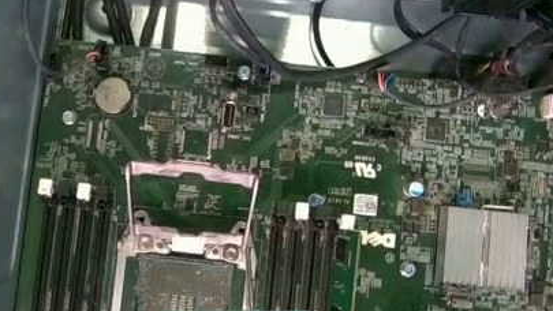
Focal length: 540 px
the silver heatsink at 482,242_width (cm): 4.5
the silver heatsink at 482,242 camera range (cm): 28.7
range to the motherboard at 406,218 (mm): 297
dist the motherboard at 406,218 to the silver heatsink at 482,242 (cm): 4.0
